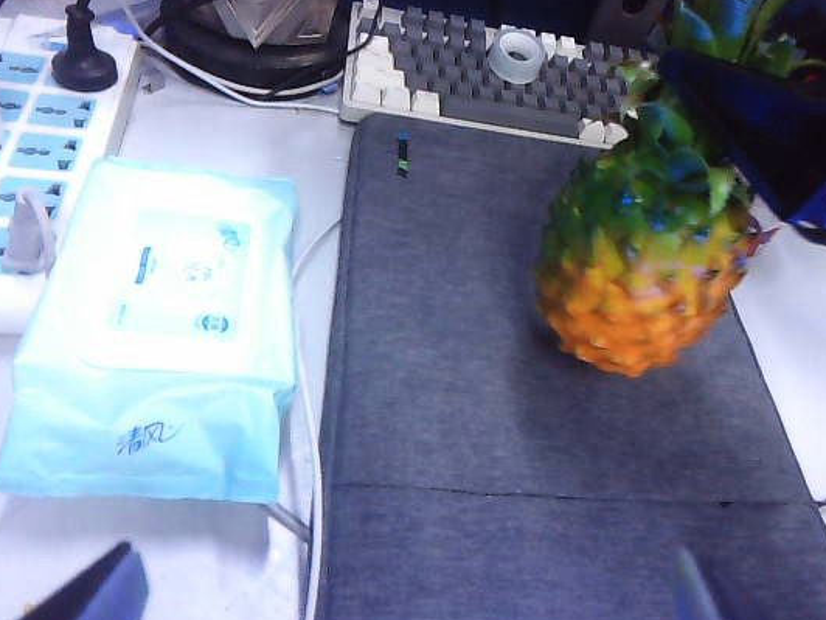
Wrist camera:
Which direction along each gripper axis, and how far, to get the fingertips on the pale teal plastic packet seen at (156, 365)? left: 13.7 cm, down: 11.4 cm, forward: 19.4 cm
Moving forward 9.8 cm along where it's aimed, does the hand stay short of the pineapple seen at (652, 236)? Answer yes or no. yes
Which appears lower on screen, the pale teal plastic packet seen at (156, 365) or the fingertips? the fingertips
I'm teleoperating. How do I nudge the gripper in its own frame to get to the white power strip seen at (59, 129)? left: 25.0 cm, down: 5.6 cm, forward: 35.7 cm
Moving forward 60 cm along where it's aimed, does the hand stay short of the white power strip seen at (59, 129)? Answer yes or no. no
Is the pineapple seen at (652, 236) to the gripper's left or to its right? right
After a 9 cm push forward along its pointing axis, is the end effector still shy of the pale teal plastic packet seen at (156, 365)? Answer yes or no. yes
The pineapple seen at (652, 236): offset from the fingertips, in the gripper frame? right: 9.0 cm, down: 6.5 cm, forward: 23.0 cm
